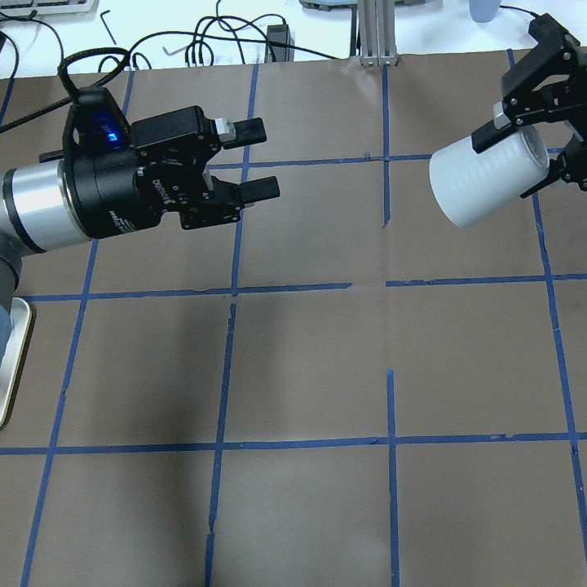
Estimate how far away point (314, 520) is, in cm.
74.6
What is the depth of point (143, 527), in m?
0.756
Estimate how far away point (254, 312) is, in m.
0.874
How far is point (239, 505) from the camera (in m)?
0.766
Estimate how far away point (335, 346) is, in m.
0.843
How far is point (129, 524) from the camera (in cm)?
75.8
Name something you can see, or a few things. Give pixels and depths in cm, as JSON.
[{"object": "aluminium frame post", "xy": [377, 18], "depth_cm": 96.8}, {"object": "black power adapter", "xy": [280, 33], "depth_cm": 121.7}]
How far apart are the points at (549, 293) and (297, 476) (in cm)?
45.4
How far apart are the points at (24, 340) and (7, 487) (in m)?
0.217
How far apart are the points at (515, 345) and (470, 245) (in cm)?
17.6
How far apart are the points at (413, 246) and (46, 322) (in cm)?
58.9
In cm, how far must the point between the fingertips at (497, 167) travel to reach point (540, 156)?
3.6
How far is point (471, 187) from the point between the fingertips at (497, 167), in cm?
3.9
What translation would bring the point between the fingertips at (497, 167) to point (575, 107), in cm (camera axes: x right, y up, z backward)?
4.2, 2.9, 7.2
